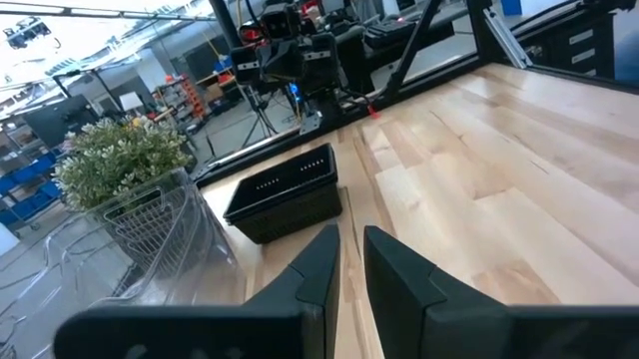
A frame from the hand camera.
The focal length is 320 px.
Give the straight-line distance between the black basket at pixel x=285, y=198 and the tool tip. Approximately 12.0 inches
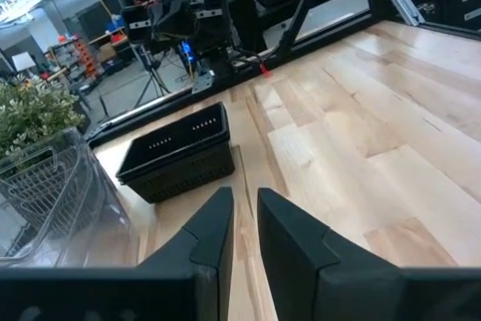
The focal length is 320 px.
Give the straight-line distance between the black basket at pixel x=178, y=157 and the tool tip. Approximately 11.8 inches
